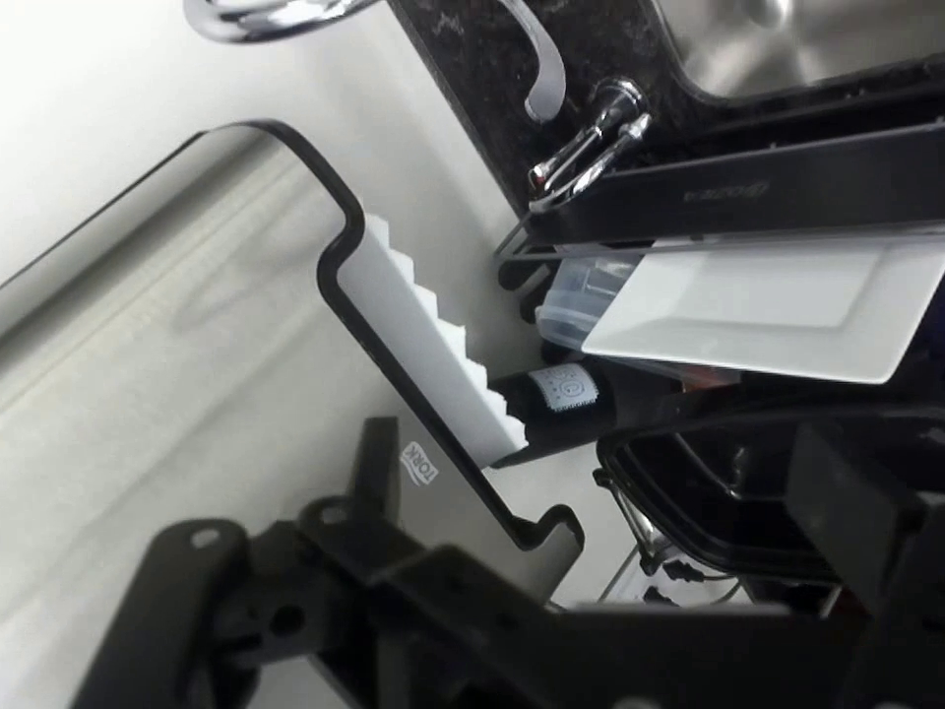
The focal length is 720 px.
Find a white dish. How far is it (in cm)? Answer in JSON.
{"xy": [800, 308], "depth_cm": 38.9}
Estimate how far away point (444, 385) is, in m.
0.457
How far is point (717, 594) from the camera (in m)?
0.849
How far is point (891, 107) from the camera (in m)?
0.433
